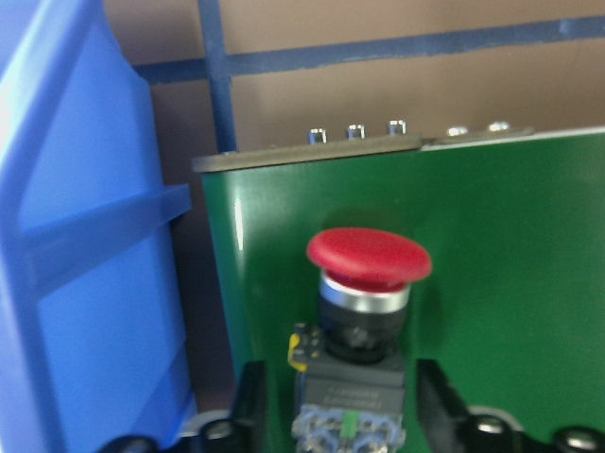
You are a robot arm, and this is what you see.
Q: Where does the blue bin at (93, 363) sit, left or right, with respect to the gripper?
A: Left, no doubt.
